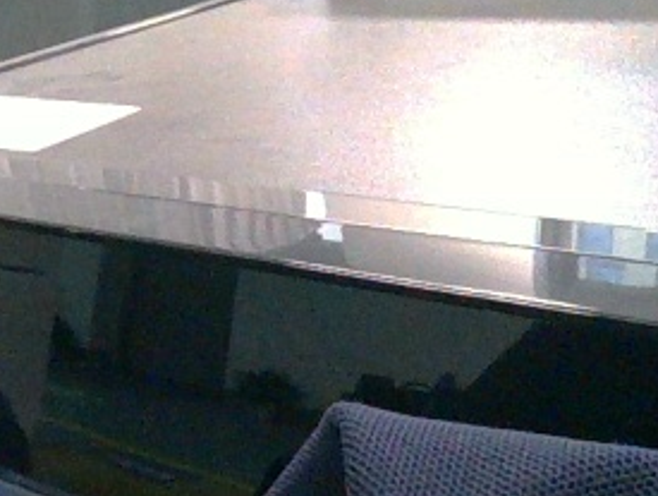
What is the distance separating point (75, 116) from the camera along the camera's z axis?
41.3cm

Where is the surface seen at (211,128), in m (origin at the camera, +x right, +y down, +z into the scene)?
(-0.048, -0.048, 0.387)

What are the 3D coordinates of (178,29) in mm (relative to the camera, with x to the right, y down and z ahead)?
(-99, -142, 625)

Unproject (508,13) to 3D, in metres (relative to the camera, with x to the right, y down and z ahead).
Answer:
(0.110, -0.145, 0.618)

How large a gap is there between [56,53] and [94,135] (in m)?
0.20

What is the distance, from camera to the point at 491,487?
3.54 inches

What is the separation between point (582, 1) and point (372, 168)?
0.38 meters

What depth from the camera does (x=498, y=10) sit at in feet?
2.07

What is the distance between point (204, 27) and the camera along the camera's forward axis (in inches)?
24.85

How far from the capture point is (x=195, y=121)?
40.1 cm

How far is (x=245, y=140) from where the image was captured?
1.210 ft

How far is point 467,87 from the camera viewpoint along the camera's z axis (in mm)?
434

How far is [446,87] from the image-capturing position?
0.44 meters

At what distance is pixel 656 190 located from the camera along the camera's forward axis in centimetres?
29.3

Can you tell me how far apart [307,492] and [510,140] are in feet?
0.88

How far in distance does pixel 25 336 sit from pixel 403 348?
0.431 feet
